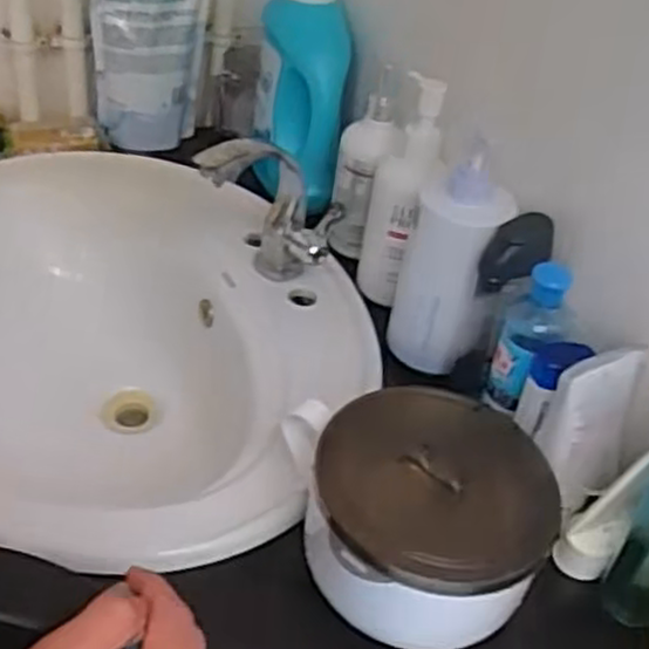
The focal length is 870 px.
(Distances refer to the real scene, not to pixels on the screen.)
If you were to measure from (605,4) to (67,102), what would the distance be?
2.046ft

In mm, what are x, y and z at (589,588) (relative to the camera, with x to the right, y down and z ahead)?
(186, 184, 620)

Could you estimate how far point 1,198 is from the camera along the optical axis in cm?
88.6

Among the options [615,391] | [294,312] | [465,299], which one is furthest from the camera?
[294,312]

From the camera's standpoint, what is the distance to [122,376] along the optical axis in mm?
878

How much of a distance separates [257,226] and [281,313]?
12.5 cm

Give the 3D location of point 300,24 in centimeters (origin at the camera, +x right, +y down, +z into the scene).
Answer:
(-2.5, -31.4, 88.9)

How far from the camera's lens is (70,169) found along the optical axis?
941mm

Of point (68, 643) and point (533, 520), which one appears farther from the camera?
point (533, 520)

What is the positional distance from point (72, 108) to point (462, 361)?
592mm

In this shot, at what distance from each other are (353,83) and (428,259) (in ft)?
0.904

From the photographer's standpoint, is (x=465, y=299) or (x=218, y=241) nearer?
(x=465, y=299)

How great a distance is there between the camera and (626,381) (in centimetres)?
59.9

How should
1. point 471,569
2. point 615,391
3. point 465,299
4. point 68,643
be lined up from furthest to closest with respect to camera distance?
point 465,299, point 615,391, point 471,569, point 68,643

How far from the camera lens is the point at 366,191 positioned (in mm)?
844

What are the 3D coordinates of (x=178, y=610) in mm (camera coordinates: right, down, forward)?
(-65, 128, 398)

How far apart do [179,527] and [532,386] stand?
26.8cm

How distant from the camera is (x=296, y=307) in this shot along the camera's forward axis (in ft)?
2.687

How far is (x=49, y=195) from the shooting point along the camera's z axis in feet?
2.954

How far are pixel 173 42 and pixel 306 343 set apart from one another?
40.6 centimetres

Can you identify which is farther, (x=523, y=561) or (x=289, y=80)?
(x=289, y=80)

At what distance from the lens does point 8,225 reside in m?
0.873

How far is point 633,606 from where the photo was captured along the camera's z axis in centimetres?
60.5
